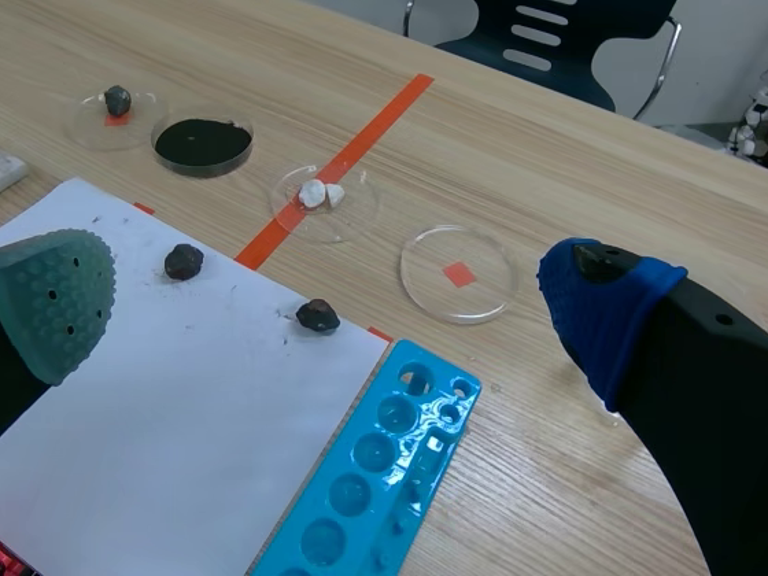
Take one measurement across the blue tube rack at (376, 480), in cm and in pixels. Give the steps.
Real span ≈ 5.4 cm
Edge pixels: (326, 453), (425, 515)
Span in pixels = sqrt((425 - 326)^2 + (515 - 453)^2) = 117 px
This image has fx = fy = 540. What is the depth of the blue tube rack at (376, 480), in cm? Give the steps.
Distance from the camera = focal length * real span / span in pixels = 540 * 5.4 / 117 = 24.9 cm
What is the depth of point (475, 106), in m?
0.569
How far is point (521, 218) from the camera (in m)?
0.466
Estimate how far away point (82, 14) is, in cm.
61.5
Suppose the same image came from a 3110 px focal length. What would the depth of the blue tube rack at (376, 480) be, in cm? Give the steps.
Distance from the camera = focal length * real span / span in pixels = 3110 * 5.4 / 117 = 143.5 cm
